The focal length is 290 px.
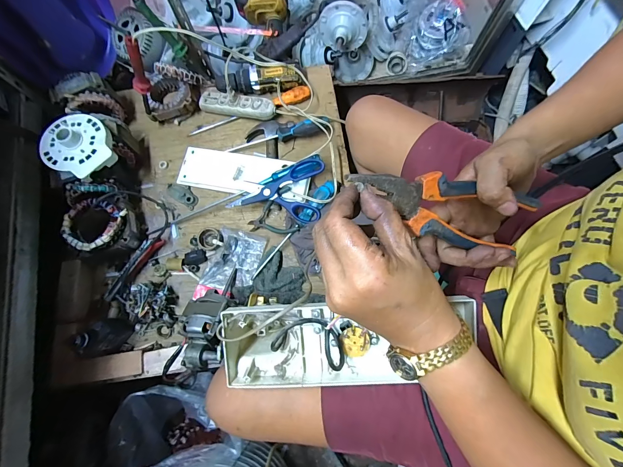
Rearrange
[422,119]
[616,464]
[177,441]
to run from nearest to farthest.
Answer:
[616,464] < [422,119] < [177,441]

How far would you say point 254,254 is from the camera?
0.59m

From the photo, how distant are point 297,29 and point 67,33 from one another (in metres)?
0.51

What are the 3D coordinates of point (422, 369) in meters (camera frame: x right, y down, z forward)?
(0.078, 0.095, 0.206)

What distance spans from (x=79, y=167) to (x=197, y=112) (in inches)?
10.96

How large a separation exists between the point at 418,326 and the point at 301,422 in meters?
0.26

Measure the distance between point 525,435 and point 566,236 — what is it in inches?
6.50

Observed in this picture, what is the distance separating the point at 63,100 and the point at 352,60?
70.4 centimetres

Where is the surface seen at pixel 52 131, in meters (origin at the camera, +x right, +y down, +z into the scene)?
(-0.468, -0.183, 0.532)

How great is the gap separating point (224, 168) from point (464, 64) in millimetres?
775

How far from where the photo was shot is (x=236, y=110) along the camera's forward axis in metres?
0.65

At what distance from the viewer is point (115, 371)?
509 mm

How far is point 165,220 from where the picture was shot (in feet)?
2.00

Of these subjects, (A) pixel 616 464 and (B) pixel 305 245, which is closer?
(A) pixel 616 464

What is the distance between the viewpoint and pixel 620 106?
26.8cm

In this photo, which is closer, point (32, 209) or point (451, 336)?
point (451, 336)

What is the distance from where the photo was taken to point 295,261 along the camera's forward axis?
0.59m

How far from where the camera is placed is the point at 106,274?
585 mm

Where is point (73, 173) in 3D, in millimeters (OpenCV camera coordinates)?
(-416, -104, 516)

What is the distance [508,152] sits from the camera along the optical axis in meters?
0.24

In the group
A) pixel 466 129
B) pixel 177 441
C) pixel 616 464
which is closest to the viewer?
pixel 616 464

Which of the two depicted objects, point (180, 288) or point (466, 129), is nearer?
point (180, 288)

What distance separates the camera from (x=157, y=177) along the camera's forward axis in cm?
64.8
